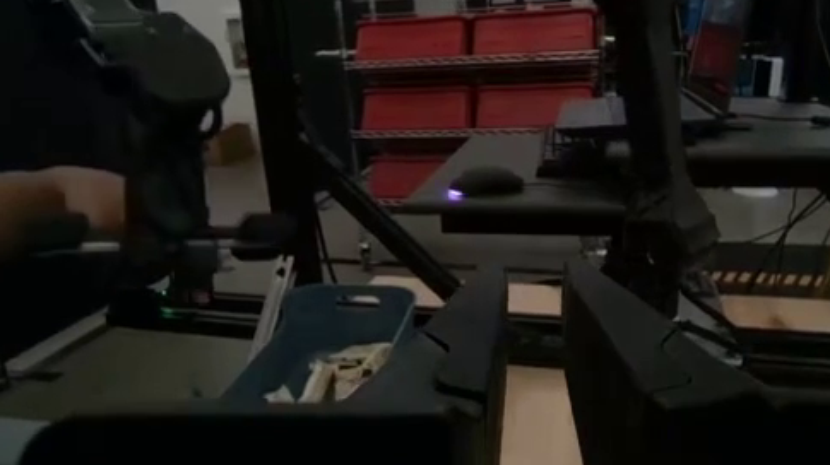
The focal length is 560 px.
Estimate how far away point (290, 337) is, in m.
0.561
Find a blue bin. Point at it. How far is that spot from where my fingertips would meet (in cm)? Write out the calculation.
Where the fingertips would meet: pixel (520, 283), depth ≈ 10.9 cm
Blue bin: pixel (337, 315), depth ≈ 58.0 cm
Ahead = object depth - fingertip depth = 58.0 - 10.9 = 47.1 cm
Right of the fingertips ≈ -14.5 cm
Down from the fingertips ≈ 11.4 cm
Straight-line distance = sqrt(ahead^2 + right^2 + down^2) = sqrt(47.1^2 + (-14.5)^2 + 11.4^2) = 50.6 cm
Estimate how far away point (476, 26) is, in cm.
249.7
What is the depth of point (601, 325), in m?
0.075
